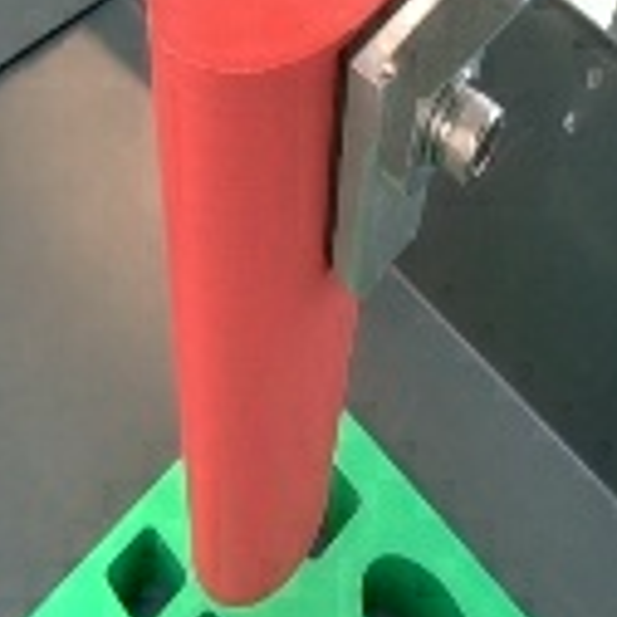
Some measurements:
farther target (the surface at [560, 472], the surface at [590, 95]) = surface at [560, 472]
the surface at [286, 428] to the surface at [100, 315] dist (inches) = 11.9
camera-to-surface at [369, 335] distance (inches) = 18.1
depth reading for the surface at [100, 315] (inches) = 17.4
